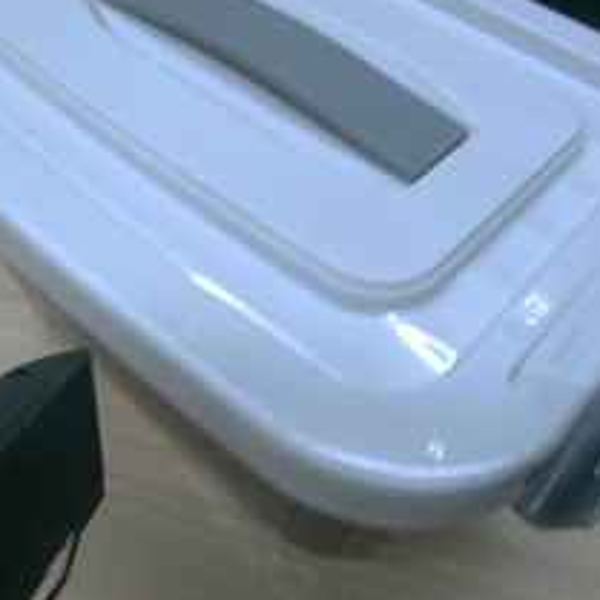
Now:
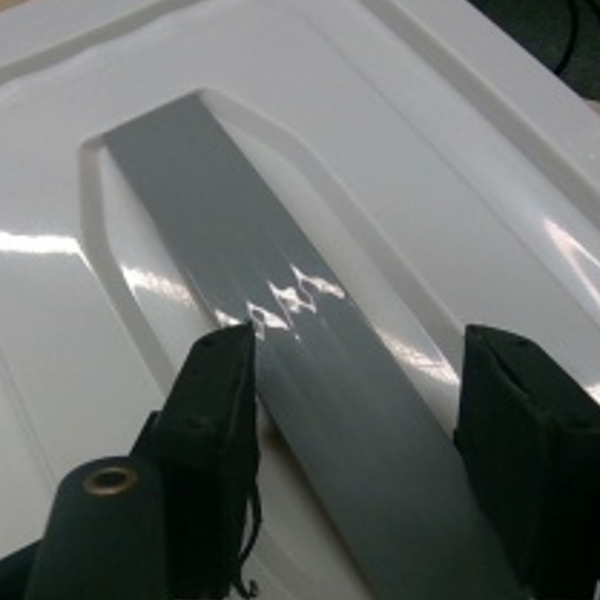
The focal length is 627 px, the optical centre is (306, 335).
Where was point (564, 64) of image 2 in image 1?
hidden
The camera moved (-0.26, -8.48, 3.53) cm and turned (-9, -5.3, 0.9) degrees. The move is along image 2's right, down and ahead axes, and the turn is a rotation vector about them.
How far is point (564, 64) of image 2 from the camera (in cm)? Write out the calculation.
Match in image 1: hidden, so can't triangulate
Depth by eye ≈ 120.3 cm
